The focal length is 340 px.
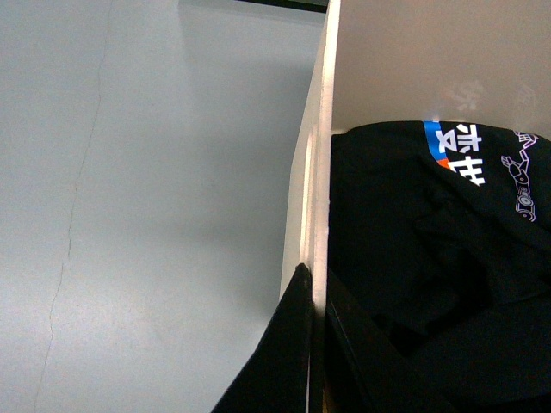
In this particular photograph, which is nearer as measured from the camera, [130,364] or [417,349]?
[417,349]

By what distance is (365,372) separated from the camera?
0.062 meters

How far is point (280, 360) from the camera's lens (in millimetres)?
63

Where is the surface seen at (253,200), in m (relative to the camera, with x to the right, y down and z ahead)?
(-0.022, -0.011, 0.346)

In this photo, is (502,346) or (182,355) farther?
(182,355)

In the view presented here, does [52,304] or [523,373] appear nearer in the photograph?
[523,373]

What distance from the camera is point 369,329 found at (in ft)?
0.236

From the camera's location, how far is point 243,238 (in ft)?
1.111

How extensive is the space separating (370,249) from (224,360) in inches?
6.63

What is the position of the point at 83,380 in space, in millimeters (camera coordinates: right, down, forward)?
(-173, 153, 308)

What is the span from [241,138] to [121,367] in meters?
0.248

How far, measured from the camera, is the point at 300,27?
0.387 metres

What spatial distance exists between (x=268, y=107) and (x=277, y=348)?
330mm

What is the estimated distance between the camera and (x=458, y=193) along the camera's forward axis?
0.952 feet

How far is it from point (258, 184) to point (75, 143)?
194 mm

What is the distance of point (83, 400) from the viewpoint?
304 mm

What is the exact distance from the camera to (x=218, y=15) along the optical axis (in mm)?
385
